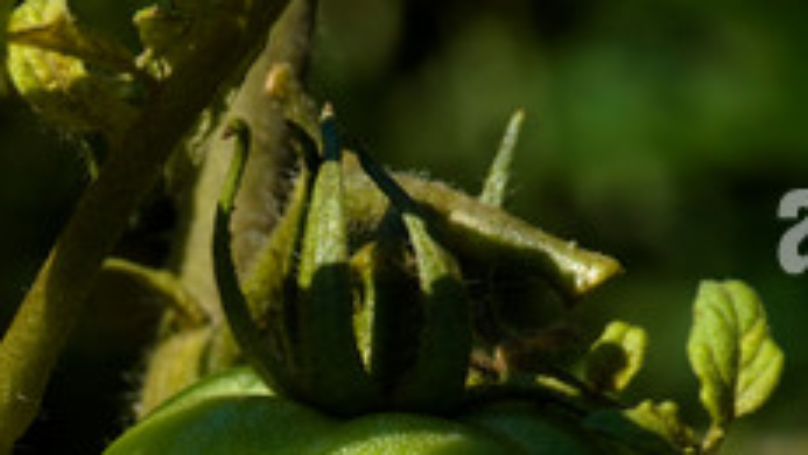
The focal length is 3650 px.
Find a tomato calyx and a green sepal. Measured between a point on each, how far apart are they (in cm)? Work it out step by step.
Tomato calyx: pixel (348, 292), depth ≈ 36.9 cm
Green sepal: pixel (330, 295), depth ≈ 36.9 cm
Difference in the image plane ≈ 0.2 cm
Depth difference = 36.9 − 36.9 = 0.0 cm
Straight-line distance = √(difference in the image plane² + depth difference²) = √(0.2² + 0.0²) = 0.2 cm
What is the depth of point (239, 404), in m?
0.372
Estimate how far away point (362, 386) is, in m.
0.373
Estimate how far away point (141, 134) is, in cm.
35.0
